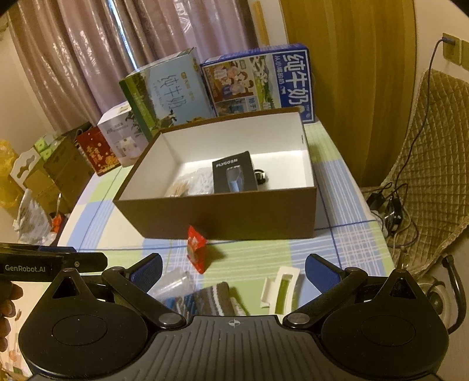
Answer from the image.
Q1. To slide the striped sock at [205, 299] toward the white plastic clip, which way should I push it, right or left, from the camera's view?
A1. right

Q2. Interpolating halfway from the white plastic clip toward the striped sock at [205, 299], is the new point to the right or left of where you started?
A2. left

